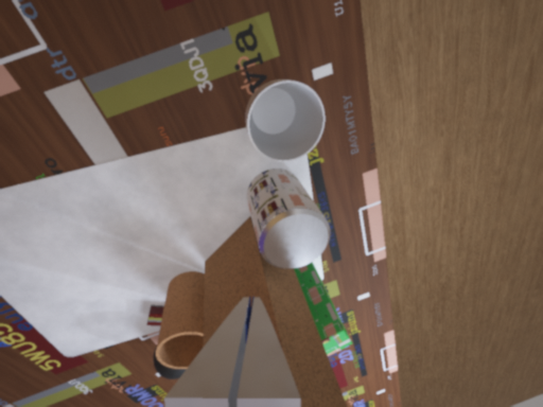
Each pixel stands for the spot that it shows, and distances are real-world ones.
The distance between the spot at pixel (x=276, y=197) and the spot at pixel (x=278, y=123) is 9 cm.
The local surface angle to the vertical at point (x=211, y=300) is 0°.
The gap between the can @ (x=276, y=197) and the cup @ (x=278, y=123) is 3 cm.
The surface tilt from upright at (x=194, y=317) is 0°.
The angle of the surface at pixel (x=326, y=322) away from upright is 0°.
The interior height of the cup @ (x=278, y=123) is 6 cm.
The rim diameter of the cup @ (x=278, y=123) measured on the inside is 7 cm.
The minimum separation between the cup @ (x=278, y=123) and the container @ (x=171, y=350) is 21 cm.
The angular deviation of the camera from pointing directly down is 31°.
